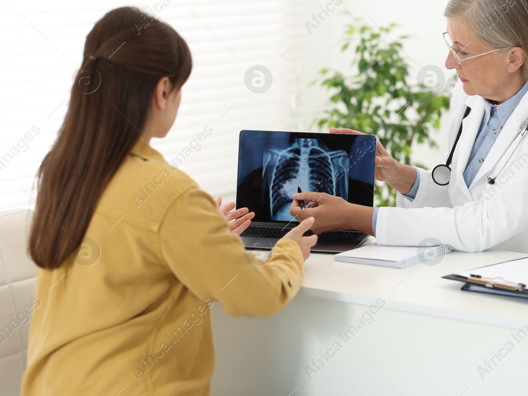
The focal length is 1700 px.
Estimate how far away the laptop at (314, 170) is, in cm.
372.5
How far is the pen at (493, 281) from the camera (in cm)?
327.6
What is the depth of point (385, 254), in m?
3.524
